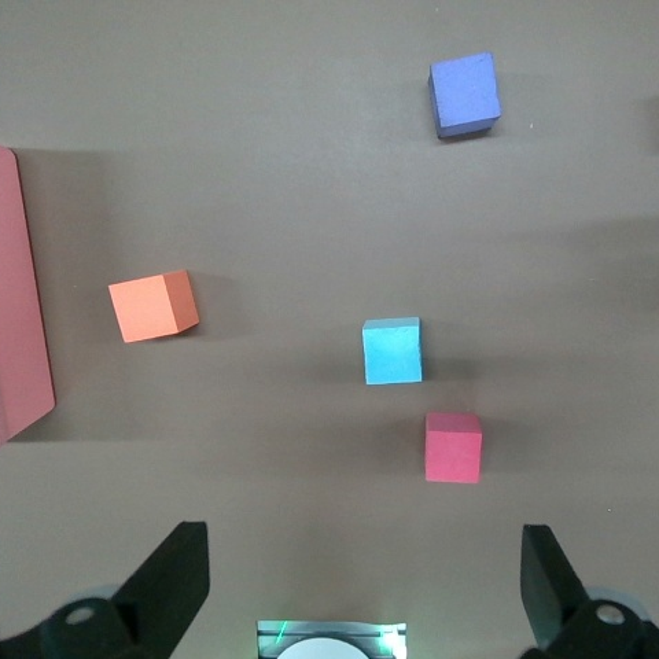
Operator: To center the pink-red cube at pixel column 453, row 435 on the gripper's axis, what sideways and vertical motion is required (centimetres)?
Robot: 6.6 to the right, then 8.0 down
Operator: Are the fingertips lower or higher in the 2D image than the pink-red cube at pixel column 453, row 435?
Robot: lower
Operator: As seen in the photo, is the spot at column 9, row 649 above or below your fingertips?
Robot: below
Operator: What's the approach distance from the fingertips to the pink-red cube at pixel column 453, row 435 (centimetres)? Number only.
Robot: 39.8
